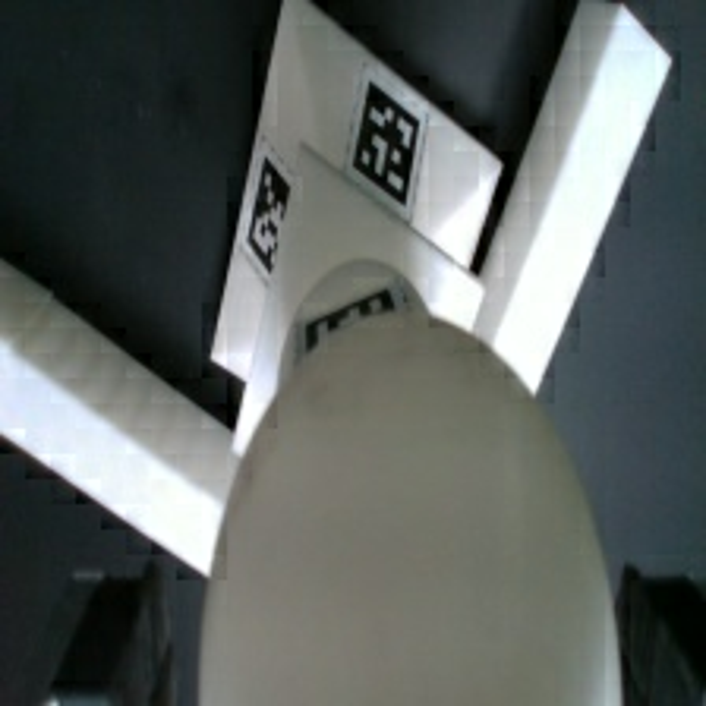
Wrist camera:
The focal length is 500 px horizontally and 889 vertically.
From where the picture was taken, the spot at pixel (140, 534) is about 22.7 cm away.
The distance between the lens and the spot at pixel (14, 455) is 21.5 cm.
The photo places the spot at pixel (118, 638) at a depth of 7.1 cm.
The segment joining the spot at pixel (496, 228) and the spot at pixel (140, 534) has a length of 17.4 cm.
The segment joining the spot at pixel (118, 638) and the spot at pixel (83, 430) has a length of 12.7 cm.
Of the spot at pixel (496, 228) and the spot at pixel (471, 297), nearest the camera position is the spot at pixel (471, 297).
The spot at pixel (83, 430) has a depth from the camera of 18.0 cm.
